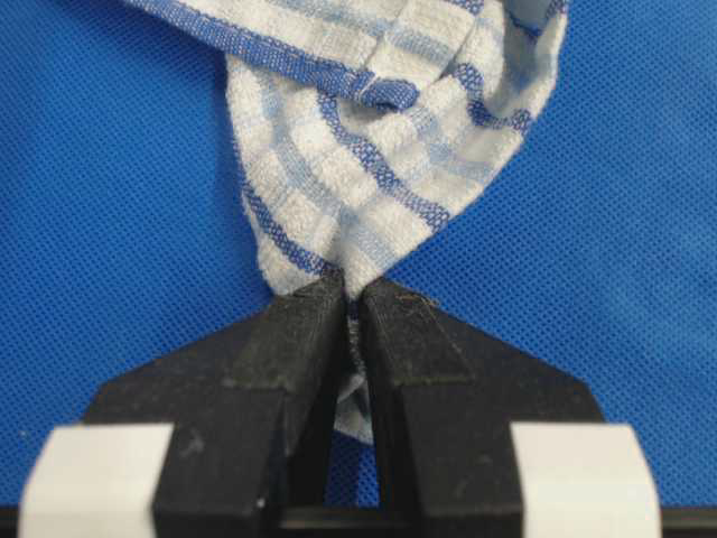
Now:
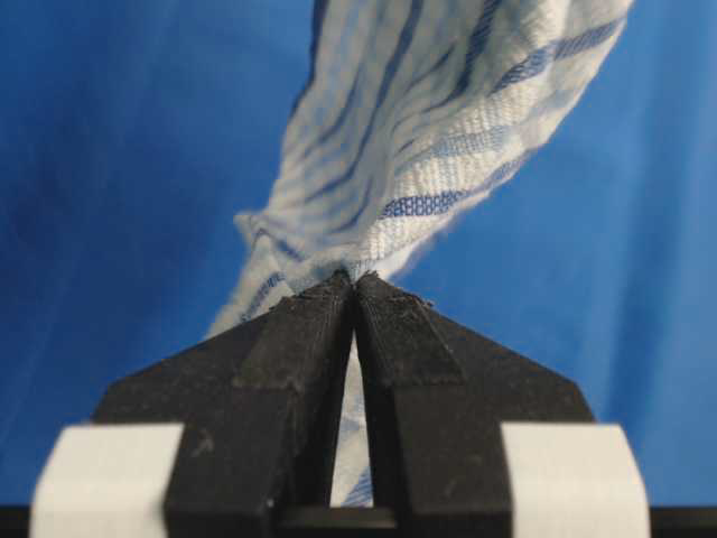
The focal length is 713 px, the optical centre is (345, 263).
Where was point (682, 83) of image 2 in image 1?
out of view
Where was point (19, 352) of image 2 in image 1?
out of view
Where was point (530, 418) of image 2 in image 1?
on the gripper
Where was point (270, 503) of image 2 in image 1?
on the gripper
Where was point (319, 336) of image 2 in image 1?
on the gripper
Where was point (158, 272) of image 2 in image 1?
out of view
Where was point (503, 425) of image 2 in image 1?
on the gripper
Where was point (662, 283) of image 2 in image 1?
out of view
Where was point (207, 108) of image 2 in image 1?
out of view
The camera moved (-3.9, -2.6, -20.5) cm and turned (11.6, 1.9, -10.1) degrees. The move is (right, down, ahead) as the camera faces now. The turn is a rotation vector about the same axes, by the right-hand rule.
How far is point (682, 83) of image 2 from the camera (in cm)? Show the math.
Same point in image 1: out of view, so can't triangulate
Depth: about 44.8 cm
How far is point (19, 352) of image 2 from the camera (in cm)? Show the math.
Same point in image 1: out of view, so can't triangulate
Depth: about 35.4 cm
